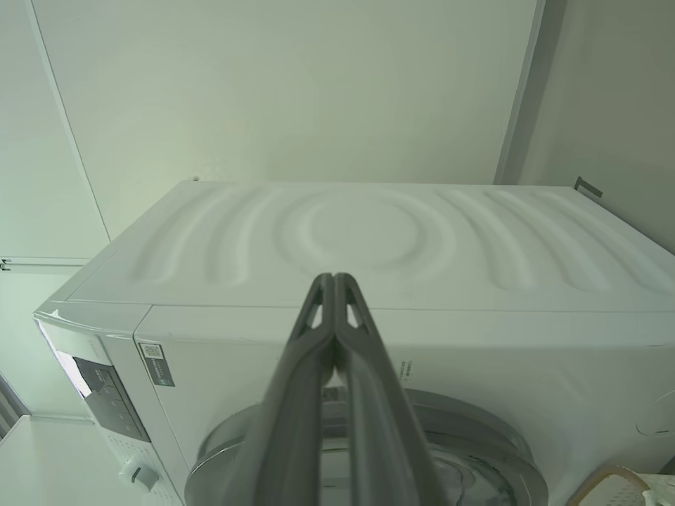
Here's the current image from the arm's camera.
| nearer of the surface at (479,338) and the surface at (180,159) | The surface at (479,338). |
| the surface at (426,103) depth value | 82.0 centimeters. |
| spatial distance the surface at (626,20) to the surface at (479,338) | 62.9 centimeters. |
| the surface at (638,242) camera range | 52.0 centimeters. |
